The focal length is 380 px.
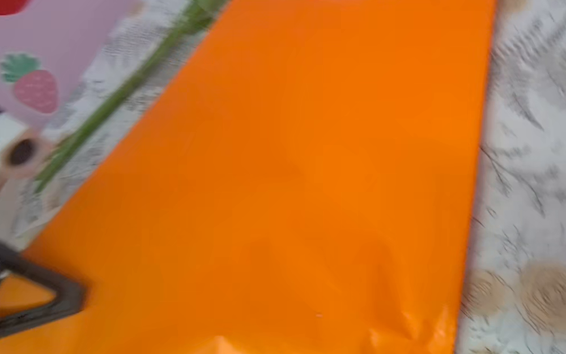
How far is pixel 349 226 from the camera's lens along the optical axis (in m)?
0.269

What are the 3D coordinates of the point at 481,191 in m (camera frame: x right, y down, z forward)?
(0.137, 0.010, 0.241)

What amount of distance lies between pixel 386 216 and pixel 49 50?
67.8 cm

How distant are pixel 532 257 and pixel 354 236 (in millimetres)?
116

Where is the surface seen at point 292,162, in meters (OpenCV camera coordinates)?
(0.010, -0.011, 0.313)

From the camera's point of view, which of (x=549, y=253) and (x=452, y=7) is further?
(x=452, y=7)

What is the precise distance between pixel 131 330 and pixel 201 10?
1.375 feet

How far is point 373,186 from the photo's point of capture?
0.275 metres

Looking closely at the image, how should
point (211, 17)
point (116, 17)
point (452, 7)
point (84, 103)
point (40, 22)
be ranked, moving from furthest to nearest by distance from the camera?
point (116, 17)
point (40, 22)
point (84, 103)
point (211, 17)
point (452, 7)

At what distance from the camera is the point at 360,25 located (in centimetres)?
36.7

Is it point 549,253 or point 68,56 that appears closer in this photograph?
point 549,253

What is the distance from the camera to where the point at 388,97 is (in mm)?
307

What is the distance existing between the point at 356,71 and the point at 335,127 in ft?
0.190

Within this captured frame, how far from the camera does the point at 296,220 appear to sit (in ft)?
0.941

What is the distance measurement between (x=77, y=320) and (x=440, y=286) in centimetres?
22.5

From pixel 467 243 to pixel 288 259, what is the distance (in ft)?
0.403

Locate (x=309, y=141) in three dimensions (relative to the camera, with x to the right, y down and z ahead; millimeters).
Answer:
(24, -27, 318)

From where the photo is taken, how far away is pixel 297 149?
1.044ft

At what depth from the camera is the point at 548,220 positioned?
20.8 centimetres

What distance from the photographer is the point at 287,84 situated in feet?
1.179

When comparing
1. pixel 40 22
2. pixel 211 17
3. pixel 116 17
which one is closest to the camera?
pixel 211 17

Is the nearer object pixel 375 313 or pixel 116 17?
pixel 375 313

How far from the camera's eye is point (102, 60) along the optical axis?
26.88 inches
